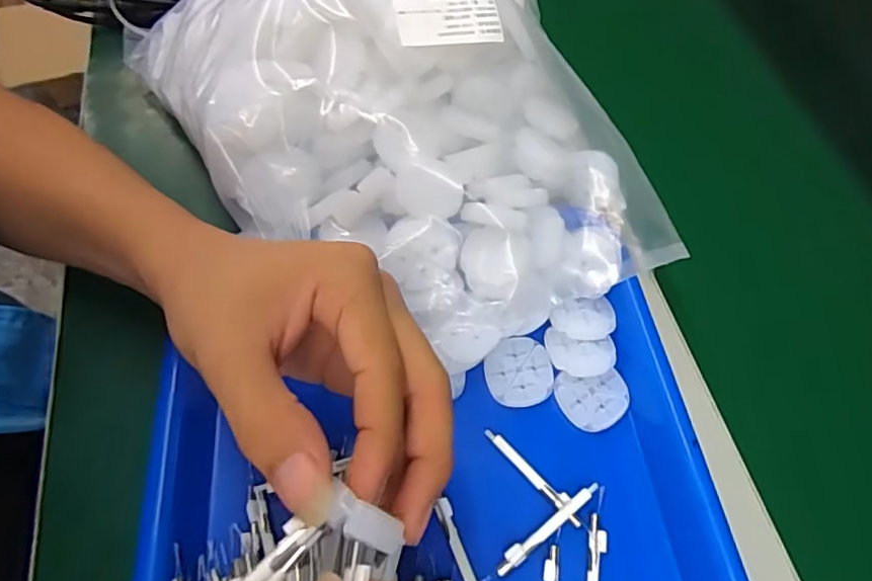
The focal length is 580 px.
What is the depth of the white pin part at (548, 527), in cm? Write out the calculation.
Opposite edges: (503, 557), (598, 491)
True size ≈ 5.3 cm
Apparent size = √((598 − 503)² + (557 − 491)²) = 116 px
Distance = focal length × true size ÷ apparent size = 580 × 5.3 ÷ 116 = 26.5 cm
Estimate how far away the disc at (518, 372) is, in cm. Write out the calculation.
Opposite edges: (519, 336), (519, 409)
True size ≈ 3.8 cm
Apparent size = 409 − 336 = 73 px
Distance = focal length × true size ÷ apparent size = 580 × 3.8 ÷ 73 = 30.2 cm
